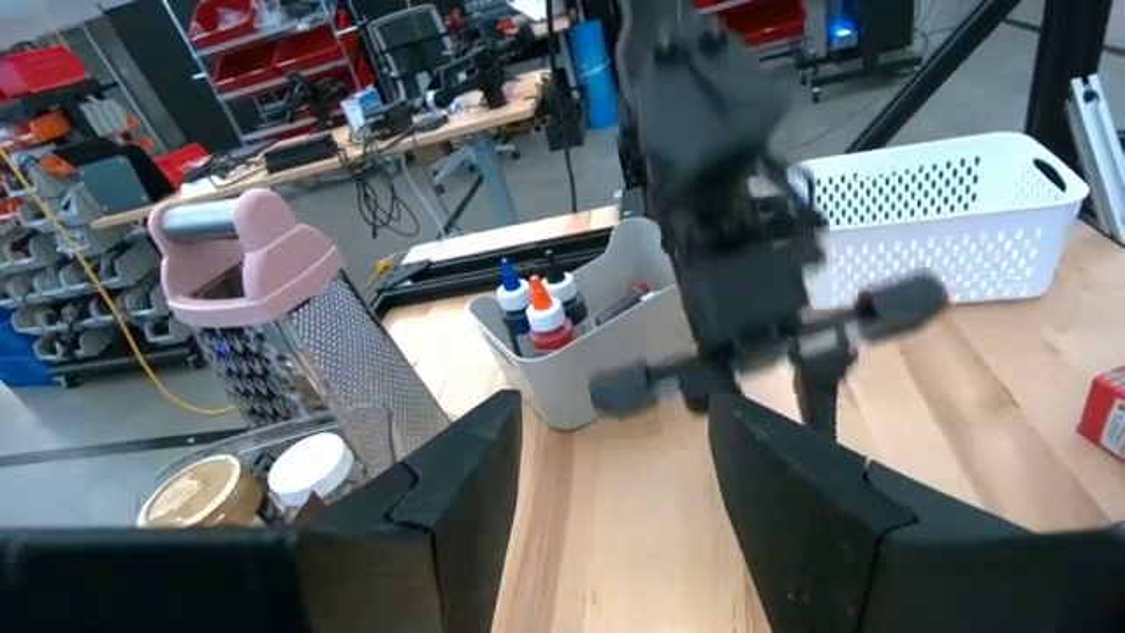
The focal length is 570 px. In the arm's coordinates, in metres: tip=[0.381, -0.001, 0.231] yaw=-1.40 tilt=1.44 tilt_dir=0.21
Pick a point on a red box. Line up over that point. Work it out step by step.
Red box: pixel (1095, 412)
Going straight down, the gripper lands: below the picture
Error right in the picture ≈ 0.252 m
Error up in the picture ≈ 0.175 m
Picture right, in the arm's axes = (cos(yaw), sin(yaw)) = (cos(-1.40), sin(-1.40)) = (0.170, -0.985)
Picture up, in the arm's axes = (-sin(yaw), cos(yaw)) = (0.985, 0.170)
Move = error right × picture right + error up × picture up = 0.252 × (0.170, -0.985) + 0.175 × (0.985, 0.170) = (0.215, -0.218) m
Target = tip + move = (0.381, -0.001) + (0.215, -0.218) = (0.596, -0.219) m
Distance to move = √(0.215² + (-0.218)²) = 0.306 m
Lined up to begin with (within 0.02 m)? 0.306 ≥ 0.02, so no
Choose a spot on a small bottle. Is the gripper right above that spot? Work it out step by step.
Small bottle: pixel (552, 327)
Going straight down, the gripper lands: below the picture
Error right in the picture ≈ -0.053 m
Error up in the picture ≈ 0.280 m
Picture right, in the arm's axes = (cos(yaw), sin(yaw)) = (cos(-1.40), sin(-1.40)) = (0.170, -0.985)
Picture up, in the arm's axes = (-sin(yaw), cos(yaw)) = (0.985, 0.170)
Move = error right × picture right + error up × picture up = -0.053 × (0.170, -0.985) + 0.280 × (0.985, 0.170) = (0.267, 0.100) m
Target = tip + move = (0.381, -0.001) + (0.267, 0.100) = (0.648, 0.099) m
Distance to move = √(0.267² + 0.100²) = 0.285 m
Lined up (within 0.02 m)? 0.285 ≥ 0.02, so no
